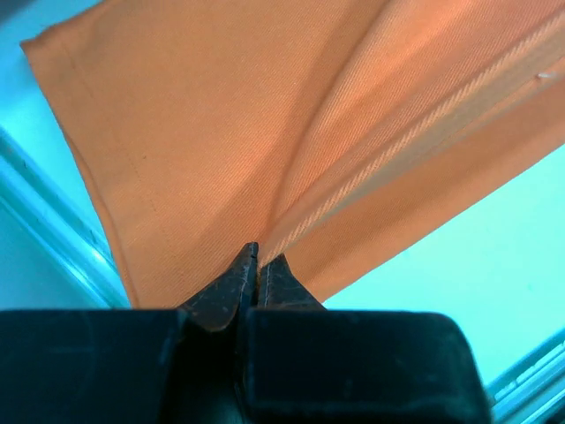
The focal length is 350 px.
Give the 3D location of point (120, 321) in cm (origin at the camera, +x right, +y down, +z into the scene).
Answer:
(-1.5, 1.1, 3.4)

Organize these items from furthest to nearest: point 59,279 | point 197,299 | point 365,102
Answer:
point 59,279, point 365,102, point 197,299

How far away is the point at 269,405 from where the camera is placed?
0.094 ft

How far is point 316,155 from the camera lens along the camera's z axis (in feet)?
0.650

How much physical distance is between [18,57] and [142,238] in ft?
0.463

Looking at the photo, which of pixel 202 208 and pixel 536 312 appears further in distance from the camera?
pixel 536 312

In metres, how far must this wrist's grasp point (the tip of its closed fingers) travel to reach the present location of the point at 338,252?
0.075

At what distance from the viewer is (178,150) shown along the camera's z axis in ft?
0.686

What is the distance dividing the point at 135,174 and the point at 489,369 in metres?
0.298

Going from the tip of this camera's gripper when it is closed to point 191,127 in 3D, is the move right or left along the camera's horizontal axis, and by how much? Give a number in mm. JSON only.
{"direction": "left", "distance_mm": 46}

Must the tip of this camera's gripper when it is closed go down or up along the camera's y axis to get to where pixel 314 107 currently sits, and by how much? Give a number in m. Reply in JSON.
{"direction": "up", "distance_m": 0.081}

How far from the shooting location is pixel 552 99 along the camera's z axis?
20.0cm

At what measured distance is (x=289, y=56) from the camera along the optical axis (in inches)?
8.27

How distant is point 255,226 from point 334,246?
49 mm

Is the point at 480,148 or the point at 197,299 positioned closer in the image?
the point at 197,299

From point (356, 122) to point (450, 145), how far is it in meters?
0.059

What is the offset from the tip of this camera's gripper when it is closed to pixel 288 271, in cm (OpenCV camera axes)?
(0.9, 0.1, -3.9)

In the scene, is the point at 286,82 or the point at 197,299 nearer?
the point at 197,299

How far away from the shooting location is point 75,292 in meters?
0.252

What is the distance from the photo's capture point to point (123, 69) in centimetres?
20.8

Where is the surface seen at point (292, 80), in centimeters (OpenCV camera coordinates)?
(1.0, -8.2, 21.0)

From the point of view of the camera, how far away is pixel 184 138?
0.686 ft

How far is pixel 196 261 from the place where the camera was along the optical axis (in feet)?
0.654

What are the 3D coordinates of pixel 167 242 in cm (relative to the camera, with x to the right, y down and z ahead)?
(-6.4, 1.6, 20.4)

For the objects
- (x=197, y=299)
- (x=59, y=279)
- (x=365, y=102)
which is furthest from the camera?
(x=59, y=279)

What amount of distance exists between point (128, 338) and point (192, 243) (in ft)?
0.569

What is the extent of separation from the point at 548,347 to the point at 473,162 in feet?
0.579
